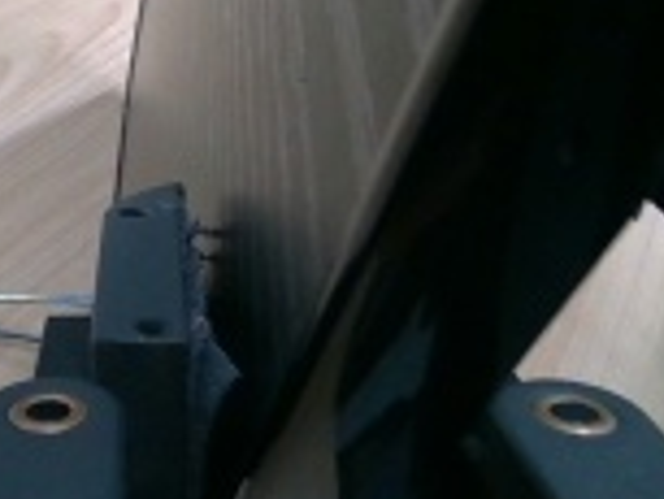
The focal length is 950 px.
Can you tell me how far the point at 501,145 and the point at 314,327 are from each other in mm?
22

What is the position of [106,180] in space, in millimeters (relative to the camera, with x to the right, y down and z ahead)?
(-90, -28, 365)

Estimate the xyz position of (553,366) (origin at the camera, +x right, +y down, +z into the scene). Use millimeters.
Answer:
(100, 55, 465)

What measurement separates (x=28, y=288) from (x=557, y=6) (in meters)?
0.283

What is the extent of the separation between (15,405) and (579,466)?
44 mm

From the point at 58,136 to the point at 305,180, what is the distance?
1.004ft

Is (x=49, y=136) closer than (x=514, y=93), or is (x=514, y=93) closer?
(x=514, y=93)

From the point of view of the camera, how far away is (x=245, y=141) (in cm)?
11.0

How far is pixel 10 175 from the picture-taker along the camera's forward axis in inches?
13.20

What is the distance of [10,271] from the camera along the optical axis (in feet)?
1.016

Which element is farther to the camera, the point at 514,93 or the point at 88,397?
the point at 88,397

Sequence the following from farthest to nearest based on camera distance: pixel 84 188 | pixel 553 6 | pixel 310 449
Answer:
pixel 84 188 → pixel 310 449 → pixel 553 6

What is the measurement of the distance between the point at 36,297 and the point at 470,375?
263mm

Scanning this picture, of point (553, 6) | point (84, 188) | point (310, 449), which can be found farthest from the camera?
point (84, 188)

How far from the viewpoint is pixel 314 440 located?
0.075m

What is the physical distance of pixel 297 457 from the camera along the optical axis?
0.078 metres

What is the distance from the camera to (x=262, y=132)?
9.6cm

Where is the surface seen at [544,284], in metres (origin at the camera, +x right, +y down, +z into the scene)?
(0.013, 0.002, 0.063)

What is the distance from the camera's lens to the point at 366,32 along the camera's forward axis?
2.68 inches

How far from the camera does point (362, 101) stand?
0.067 m

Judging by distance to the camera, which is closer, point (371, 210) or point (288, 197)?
point (371, 210)

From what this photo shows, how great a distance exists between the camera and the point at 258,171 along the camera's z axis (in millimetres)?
97
